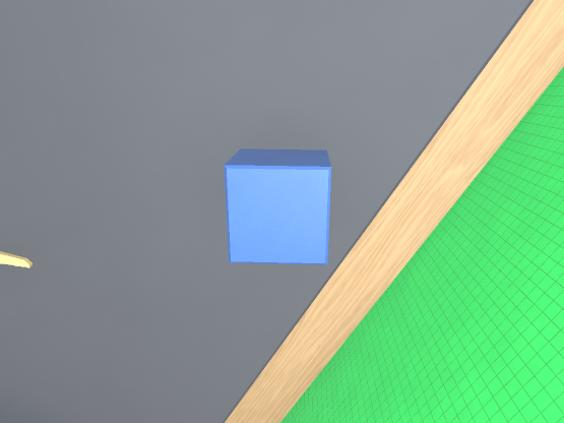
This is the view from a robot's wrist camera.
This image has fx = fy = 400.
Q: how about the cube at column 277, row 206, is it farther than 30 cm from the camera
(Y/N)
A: N.
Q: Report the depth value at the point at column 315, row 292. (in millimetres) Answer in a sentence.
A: The distance from the camera to the point at column 315, row 292 is 215 mm.
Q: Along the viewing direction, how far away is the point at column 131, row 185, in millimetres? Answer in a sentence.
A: Measured from the camera, the point at column 131, row 185 is 203 mm away.
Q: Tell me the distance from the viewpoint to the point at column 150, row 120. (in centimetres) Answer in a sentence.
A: From the lens, the point at column 150, row 120 is about 19.2 cm away.
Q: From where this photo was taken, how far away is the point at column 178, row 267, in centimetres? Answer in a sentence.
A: From where the picture was taken, the point at column 178, row 267 is about 21.5 cm away.
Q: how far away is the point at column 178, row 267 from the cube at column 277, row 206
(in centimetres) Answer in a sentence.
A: Measured point to point, the cube at column 277, row 206 and the point at column 178, row 267 are 8.4 cm apart.
